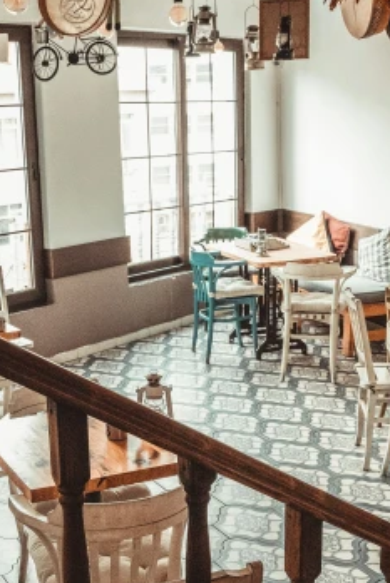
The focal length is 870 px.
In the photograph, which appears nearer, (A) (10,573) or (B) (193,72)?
(A) (10,573)

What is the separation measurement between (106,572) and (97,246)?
5.37m

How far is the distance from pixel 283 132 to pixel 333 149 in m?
0.86

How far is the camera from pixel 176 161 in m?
9.21

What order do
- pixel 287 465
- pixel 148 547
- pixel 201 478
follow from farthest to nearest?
pixel 287 465
pixel 148 547
pixel 201 478

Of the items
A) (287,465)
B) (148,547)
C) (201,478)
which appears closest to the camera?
(201,478)

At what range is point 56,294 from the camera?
7.94 meters

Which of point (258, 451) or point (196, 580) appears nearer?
point (196, 580)

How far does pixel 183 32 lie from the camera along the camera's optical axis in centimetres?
893

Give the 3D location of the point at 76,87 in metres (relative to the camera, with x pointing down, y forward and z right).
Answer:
(-1.81, 7.87, -1.06)

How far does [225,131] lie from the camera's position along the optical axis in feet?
31.8

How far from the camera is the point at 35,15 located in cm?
759

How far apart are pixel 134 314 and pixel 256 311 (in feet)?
4.43

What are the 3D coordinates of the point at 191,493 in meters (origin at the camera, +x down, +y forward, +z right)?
(0.32, 1.36, -0.01)

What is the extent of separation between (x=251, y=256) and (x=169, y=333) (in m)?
1.56

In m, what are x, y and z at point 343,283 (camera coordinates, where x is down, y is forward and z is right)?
(-0.06, 8.15, 1.34)

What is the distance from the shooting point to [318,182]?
962 centimetres

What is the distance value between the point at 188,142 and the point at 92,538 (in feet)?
23.0

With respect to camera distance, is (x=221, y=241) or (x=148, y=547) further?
(x=221, y=241)

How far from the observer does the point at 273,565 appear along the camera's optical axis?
4.34 metres

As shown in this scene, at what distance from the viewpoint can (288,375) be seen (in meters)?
7.50

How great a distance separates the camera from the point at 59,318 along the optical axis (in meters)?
7.99

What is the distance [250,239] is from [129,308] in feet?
4.43
